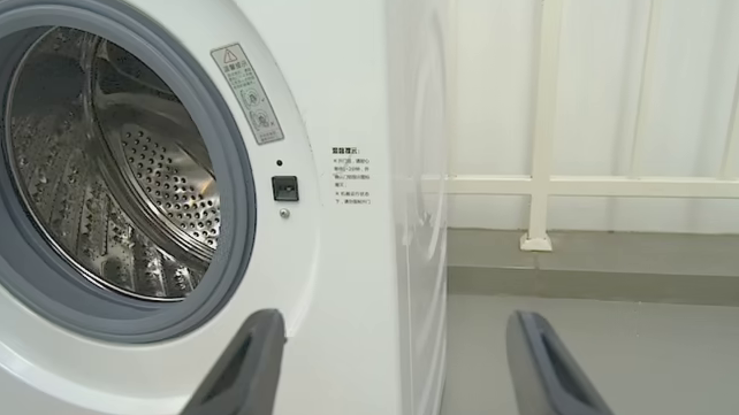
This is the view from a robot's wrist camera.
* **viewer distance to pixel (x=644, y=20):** 1126 mm
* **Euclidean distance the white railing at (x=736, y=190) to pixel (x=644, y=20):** 389 mm
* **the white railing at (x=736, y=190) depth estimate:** 1123 mm
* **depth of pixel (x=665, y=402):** 847 mm
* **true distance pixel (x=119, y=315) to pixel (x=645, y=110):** 1056 mm
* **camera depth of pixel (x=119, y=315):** 584 mm
